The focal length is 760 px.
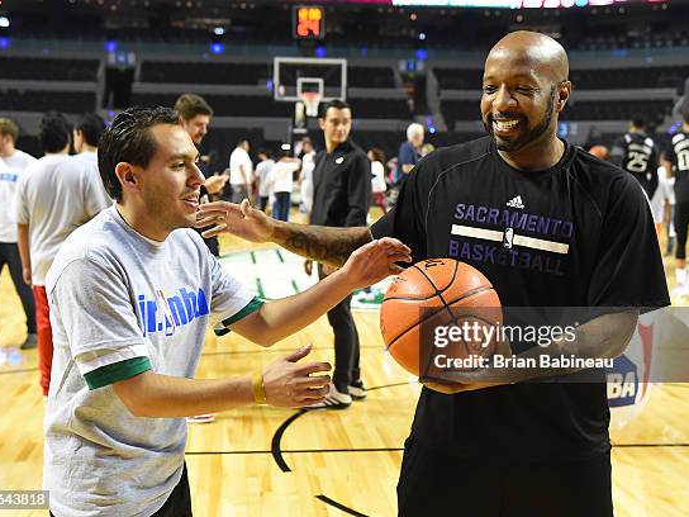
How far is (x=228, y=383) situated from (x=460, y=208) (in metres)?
0.85

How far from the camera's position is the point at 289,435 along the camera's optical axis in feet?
15.5

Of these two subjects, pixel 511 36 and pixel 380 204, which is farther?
pixel 380 204

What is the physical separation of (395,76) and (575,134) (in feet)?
24.1

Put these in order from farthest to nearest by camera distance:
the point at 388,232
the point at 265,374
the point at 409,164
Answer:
1. the point at 409,164
2. the point at 388,232
3. the point at 265,374

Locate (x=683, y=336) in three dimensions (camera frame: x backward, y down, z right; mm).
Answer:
(-7739, 792, 3444)

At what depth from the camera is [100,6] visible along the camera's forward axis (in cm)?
3019

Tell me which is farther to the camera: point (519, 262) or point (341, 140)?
point (341, 140)

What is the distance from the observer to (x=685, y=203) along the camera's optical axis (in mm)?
9300

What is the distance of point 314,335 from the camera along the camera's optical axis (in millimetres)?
7471

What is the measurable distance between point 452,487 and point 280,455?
2409 millimetres

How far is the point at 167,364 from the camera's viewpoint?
206 cm

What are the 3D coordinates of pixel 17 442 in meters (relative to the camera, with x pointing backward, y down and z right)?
(-4.57, 1.10, -1.95)

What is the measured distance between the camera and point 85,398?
1.94 metres

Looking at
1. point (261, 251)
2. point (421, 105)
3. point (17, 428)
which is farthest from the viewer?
point (421, 105)

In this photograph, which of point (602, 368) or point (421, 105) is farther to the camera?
point (421, 105)

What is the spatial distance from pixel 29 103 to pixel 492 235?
27.0 metres

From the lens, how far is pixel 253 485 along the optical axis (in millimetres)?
3992

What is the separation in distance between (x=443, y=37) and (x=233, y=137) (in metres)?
12.1

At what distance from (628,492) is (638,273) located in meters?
2.42

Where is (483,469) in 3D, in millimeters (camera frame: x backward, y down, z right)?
(-2122, 587, 386)

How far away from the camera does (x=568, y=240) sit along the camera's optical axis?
2066 millimetres

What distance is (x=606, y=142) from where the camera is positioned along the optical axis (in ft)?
83.6
